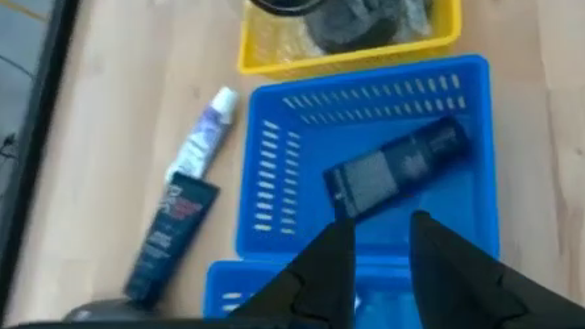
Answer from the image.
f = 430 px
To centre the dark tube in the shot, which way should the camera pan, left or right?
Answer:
right
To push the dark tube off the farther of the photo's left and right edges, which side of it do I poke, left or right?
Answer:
right
